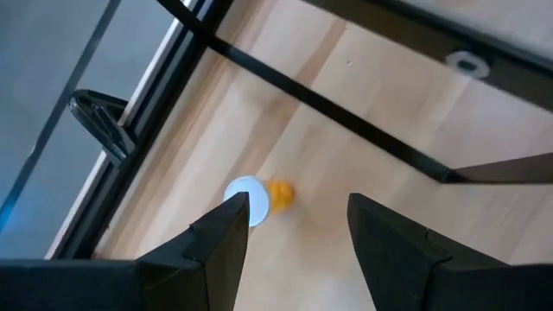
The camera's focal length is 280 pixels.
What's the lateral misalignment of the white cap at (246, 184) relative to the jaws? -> 2.7 centimetres left
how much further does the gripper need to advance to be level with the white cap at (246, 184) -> 3.6 centimetres
